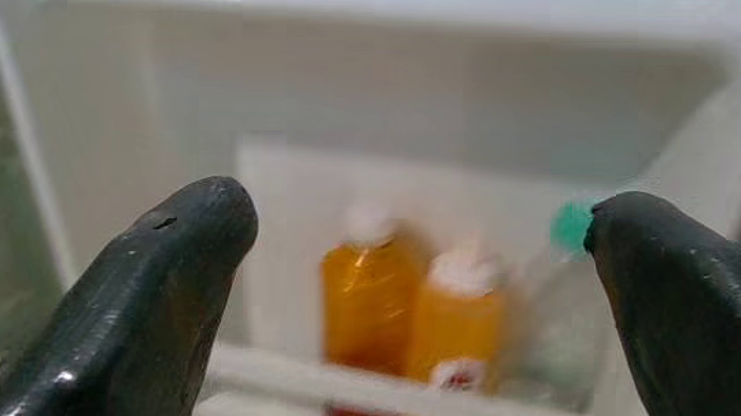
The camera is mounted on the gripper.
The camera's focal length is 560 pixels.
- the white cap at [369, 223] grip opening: 3 centimetres
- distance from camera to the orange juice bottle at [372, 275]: 33 centimetres
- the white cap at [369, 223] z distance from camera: 33 centimetres
